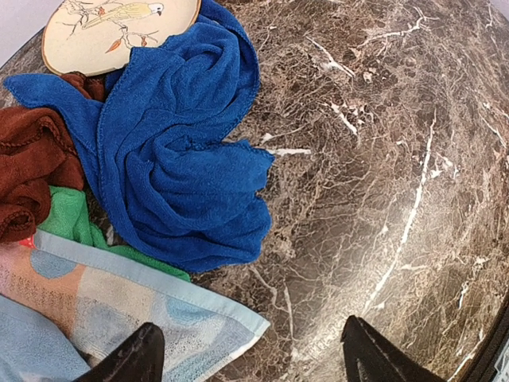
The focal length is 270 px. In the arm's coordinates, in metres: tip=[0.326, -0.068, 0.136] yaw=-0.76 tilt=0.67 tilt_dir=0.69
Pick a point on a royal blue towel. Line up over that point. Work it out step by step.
Royal blue towel: pixel (176, 189)
Going straight down, the gripper lands at: (239, 294)
Gap right in the image ~ -0.044 m
Gap up in the image ~ 0.077 m
Image right, in the arm's axes = (cos(yaw), sin(yaw)) = (cos(-0.76), sin(-0.76)) = (0.725, -0.689)
Image up, in the arm's axes = (-sin(yaw), cos(yaw)) = (0.689, 0.725)
Move = gap right * image right + gap up * image up = -0.044 * (0.725, -0.689) + 0.077 * (0.689, 0.725) = (0.021, 0.086) m
New position = tip + move = (0.326, -0.068) + (0.021, 0.086) = (0.347, 0.018) m
Length of the move = sqrt(0.021**2 + 0.086**2) = 0.089 m
Lined up before the move (within 0.02 m)? 0.089 >= 0.02, so no
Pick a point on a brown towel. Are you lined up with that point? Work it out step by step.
Brown towel: pixel (37, 151)
Going straight down, the gripper lands at: (239, 294)
Gap right in the image ~ -0.163 m
Gap up in the image ~ 0.106 m
Image right, in the arm's axes = (cos(yaw), sin(yaw)) = (cos(-0.76), sin(-0.76)) = (0.725, -0.689)
Image up, in the arm's axes = (-sin(yaw), cos(yaw)) = (0.689, 0.725)
Move = gap right * image right + gap up * image up = -0.163 * (0.725, -0.689) + 0.106 * (0.689, 0.725) = (-0.045, 0.189) m
New position = tip + move = (0.326, -0.068) + (-0.045, 0.189) = (0.281, 0.121) m
Length of the move = sqrt((-0.045)**2 + 0.189**2) = 0.194 m
Lined up (within 0.02 m)? 0.194 >= 0.02, so no
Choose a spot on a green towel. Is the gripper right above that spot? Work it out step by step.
Green towel: pixel (67, 222)
Going straight down, the gripper lands at: (239, 294)
Gap right in the image ~ -0.137 m
Gap up in the image ~ 0.054 m
Image right, in the arm's axes = (cos(yaw), sin(yaw)) = (cos(-0.76), sin(-0.76)) = (0.725, -0.689)
Image up, in the arm's axes = (-sin(yaw), cos(yaw)) = (0.689, 0.725)
Move = gap right * image right + gap up * image up = -0.137 * (0.725, -0.689) + 0.054 * (0.689, 0.725) = (-0.062, 0.134) m
New position = tip + move = (0.326, -0.068) + (-0.062, 0.134) = (0.264, 0.066) m
Length of the move = sqrt((-0.062)**2 + 0.134**2) = 0.148 m
Lined up (within 0.02 m)? 0.148 >= 0.02, so no
